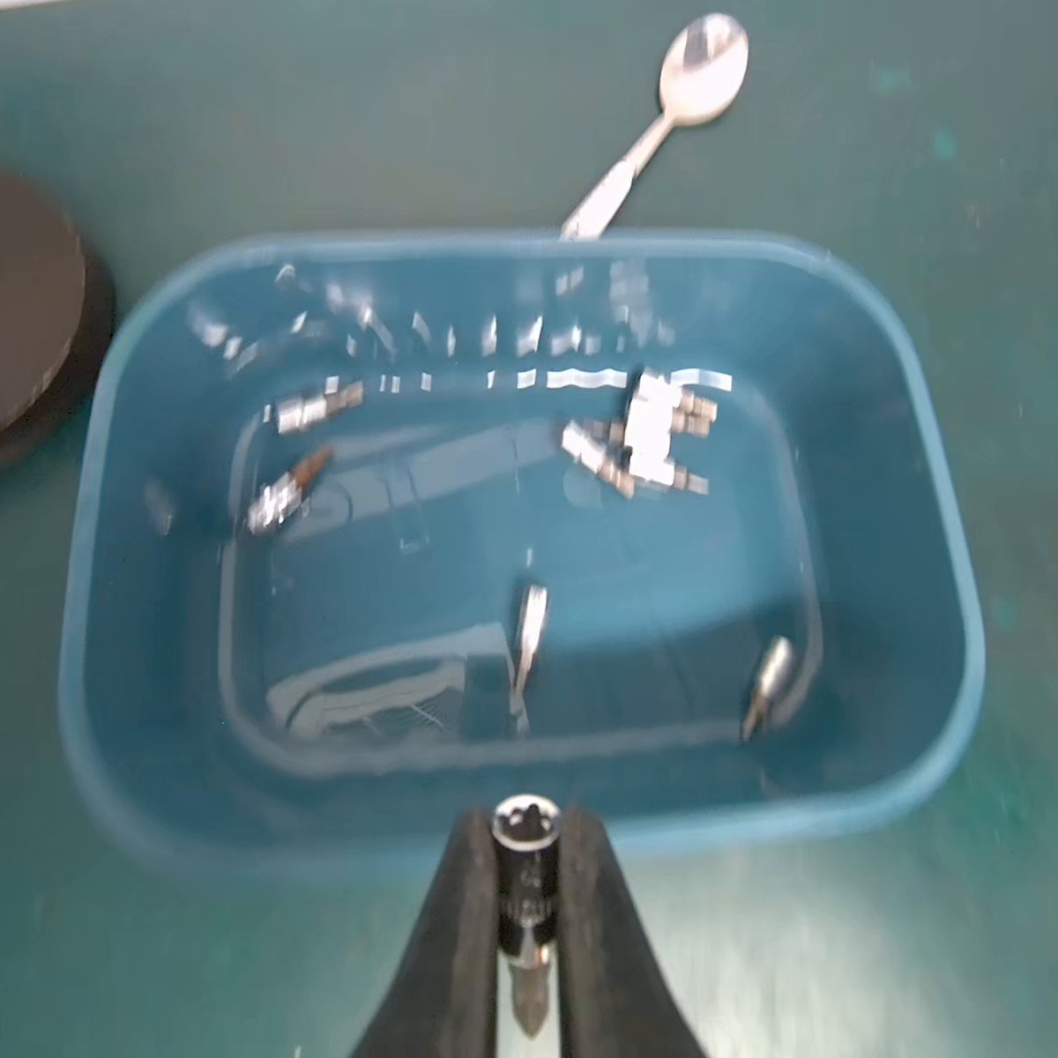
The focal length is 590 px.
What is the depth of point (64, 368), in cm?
21.1
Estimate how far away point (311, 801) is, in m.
0.191
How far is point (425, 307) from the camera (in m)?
0.199
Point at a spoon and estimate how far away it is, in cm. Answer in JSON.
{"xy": [699, 64], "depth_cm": 26.7}
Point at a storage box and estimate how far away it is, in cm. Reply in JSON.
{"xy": [895, 479], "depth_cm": 18.2}
